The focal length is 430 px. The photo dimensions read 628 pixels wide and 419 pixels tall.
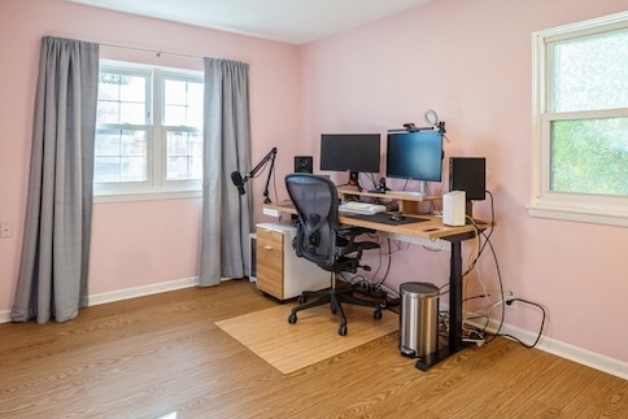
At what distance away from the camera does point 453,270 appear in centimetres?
271

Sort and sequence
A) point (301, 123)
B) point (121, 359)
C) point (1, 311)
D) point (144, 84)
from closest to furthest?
point (121, 359), point (1, 311), point (144, 84), point (301, 123)

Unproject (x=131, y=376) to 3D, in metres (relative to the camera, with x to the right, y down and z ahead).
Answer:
(-0.99, 0.90, 2.29)

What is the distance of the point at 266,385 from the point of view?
7.44 feet

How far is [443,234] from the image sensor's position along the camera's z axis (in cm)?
255

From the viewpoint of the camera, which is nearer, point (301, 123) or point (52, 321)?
point (52, 321)

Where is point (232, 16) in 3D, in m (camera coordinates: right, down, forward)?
(-0.66, -1.57, 3.43)

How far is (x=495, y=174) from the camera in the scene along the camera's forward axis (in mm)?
2960

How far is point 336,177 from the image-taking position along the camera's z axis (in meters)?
4.12

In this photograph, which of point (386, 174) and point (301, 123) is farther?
point (301, 123)

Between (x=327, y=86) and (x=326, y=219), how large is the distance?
1.75 metres

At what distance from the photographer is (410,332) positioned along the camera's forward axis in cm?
264

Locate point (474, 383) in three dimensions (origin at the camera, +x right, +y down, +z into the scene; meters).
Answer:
(0.83, 0.91, 2.37)

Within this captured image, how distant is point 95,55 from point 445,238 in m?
2.79

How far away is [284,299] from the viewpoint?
350 cm

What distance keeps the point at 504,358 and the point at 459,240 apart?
0.74 meters

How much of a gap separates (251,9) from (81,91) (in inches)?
56.1

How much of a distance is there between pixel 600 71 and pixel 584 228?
0.89 meters

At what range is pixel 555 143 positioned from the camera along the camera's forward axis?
2.73 meters

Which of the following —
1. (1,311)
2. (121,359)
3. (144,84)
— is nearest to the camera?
(121,359)

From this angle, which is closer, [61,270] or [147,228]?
[61,270]

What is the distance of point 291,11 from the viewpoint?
132 inches

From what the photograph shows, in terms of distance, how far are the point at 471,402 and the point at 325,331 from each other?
104cm
